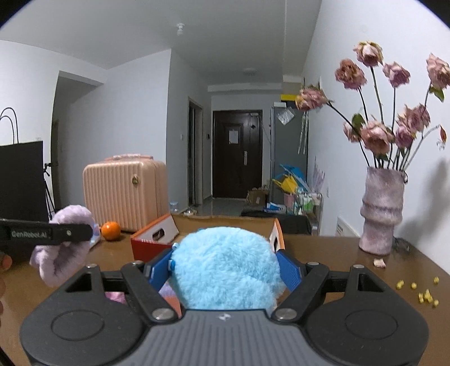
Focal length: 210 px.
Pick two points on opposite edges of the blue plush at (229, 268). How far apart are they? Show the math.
True size ~ 6.6 cm
Endpoints: (171, 265), (280, 272)
Apparent size = sqrt((280 - 171)**2 + (272 - 265)**2) = 109 px
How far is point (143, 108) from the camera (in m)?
2.706
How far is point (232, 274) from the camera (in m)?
0.111
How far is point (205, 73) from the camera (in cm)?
358.9
